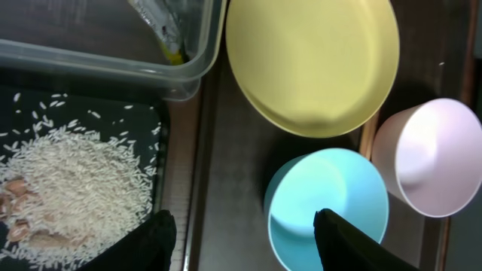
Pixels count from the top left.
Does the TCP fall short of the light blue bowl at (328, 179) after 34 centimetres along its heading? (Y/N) N
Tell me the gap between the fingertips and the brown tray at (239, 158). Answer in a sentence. The gap from the gripper tips to the brown tray at (239, 158) is around 14.5 centimetres.
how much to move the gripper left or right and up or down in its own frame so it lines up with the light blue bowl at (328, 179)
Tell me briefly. It's 9.1 centimetres right and 8.2 centimetres down.
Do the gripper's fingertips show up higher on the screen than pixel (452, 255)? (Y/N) Y.
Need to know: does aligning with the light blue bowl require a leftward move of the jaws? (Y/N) N
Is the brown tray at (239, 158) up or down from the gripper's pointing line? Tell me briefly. Move the gripper down.
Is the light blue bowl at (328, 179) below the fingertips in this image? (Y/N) N.
